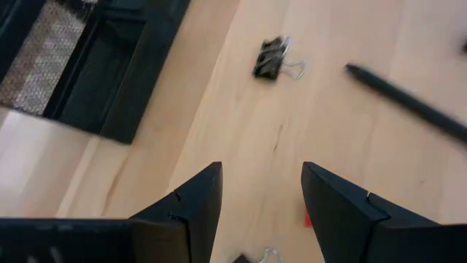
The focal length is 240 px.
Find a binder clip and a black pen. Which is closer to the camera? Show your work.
Binder clip: at (271, 61), depth ≈ 19.4 cm
Black pen: at (428, 113), depth ≈ 16.7 cm
Compare the depths: 16.7 < 19.4
Closer: black pen
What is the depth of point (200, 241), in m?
0.073
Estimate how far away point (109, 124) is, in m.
0.184
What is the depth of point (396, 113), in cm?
17.5
